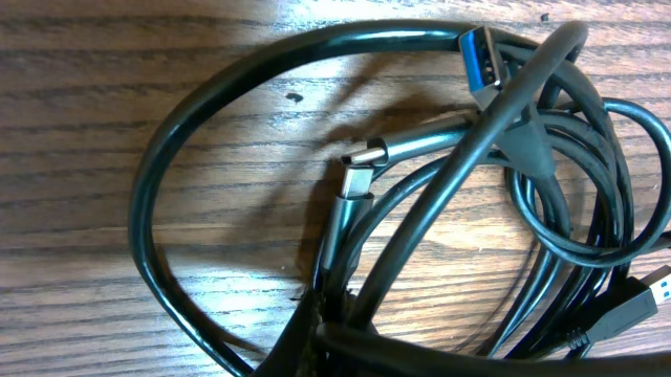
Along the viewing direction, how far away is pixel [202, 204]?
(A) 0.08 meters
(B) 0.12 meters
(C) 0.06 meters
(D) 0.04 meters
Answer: A
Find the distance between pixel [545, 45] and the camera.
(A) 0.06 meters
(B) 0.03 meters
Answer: A
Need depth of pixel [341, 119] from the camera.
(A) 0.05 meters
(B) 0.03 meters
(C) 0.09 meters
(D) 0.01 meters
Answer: C
